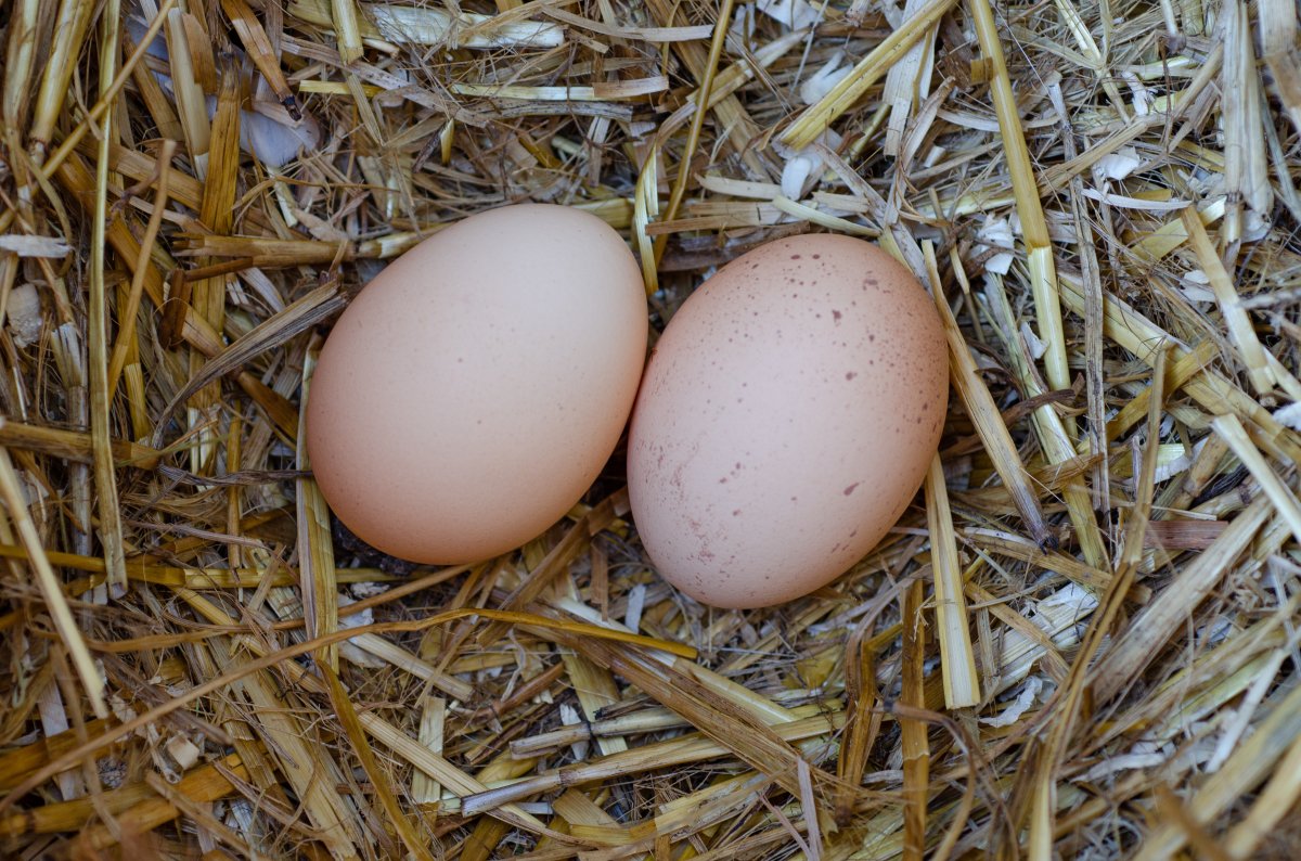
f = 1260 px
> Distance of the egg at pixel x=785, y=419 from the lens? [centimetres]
Its depth is about 17.5 centimetres.
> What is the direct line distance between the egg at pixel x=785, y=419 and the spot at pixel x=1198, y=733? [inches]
Best guess: 2.6 inches.
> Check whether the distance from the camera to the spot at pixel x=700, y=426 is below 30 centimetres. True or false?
true
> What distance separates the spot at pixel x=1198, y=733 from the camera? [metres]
Roughly 0.160 metres from the viewpoint.
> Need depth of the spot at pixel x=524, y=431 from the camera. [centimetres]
I'd say 17.8 centimetres.
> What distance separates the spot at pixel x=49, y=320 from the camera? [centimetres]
Somewhere near 17.7 centimetres.
